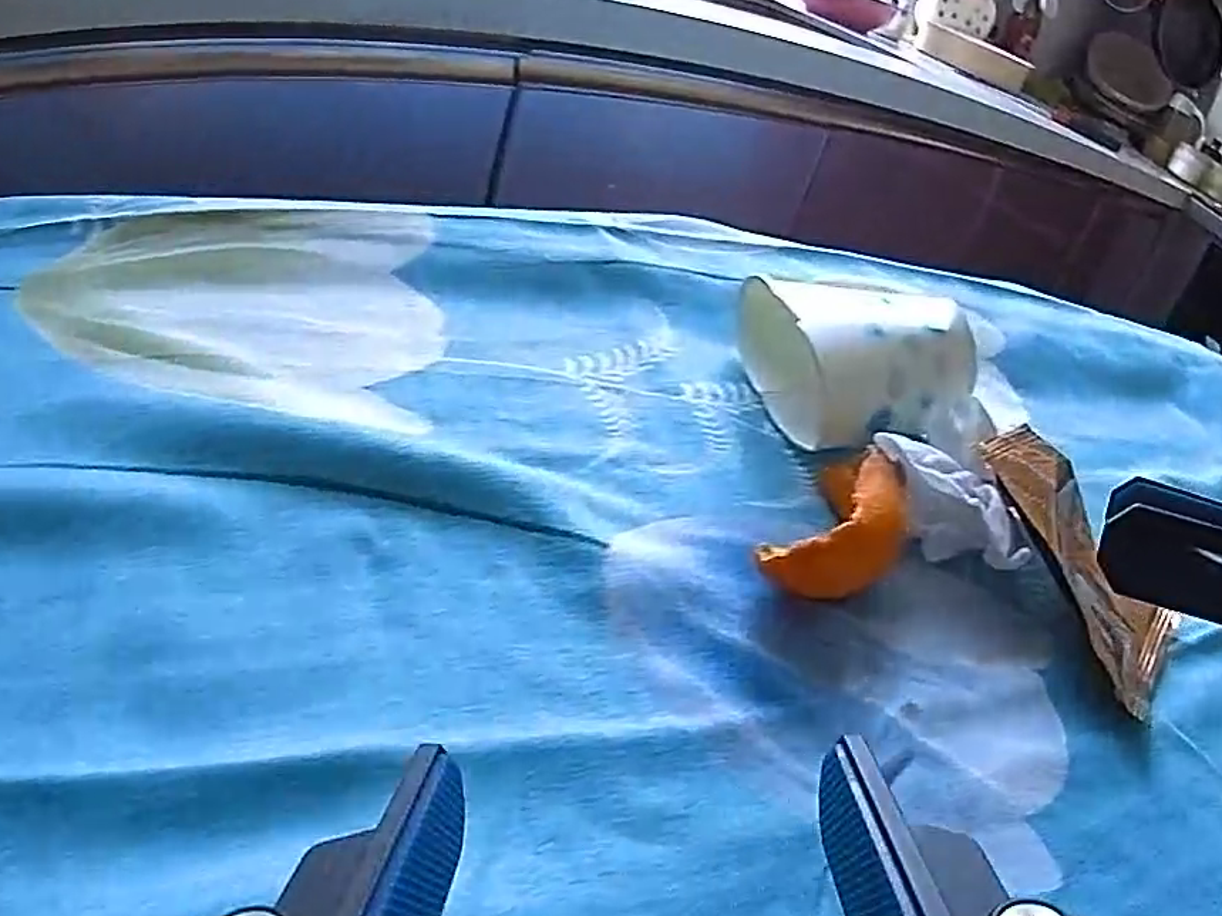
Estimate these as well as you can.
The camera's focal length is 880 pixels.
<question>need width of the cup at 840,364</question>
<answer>~9.0 cm</answer>
